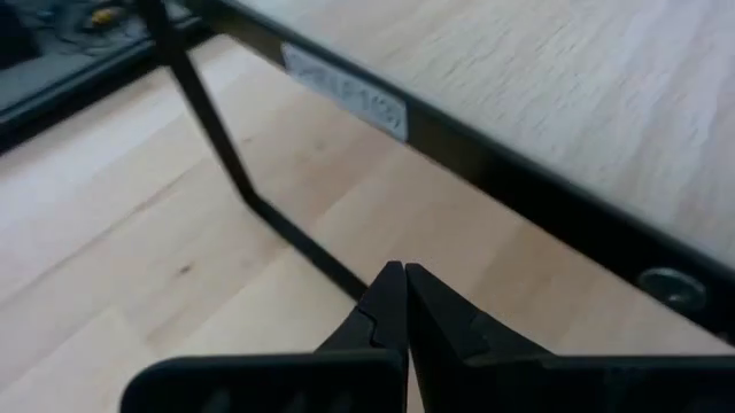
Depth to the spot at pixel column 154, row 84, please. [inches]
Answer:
11.8 in.
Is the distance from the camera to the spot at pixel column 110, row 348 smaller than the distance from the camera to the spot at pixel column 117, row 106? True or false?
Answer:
True.
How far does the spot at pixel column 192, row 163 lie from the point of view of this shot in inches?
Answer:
9.9 in.
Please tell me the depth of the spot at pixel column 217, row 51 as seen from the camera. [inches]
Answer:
12.6 in.
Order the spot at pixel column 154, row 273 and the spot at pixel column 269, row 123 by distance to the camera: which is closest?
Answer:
The spot at pixel column 154, row 273.
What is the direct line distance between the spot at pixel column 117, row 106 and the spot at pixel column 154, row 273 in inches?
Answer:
6.3 in.
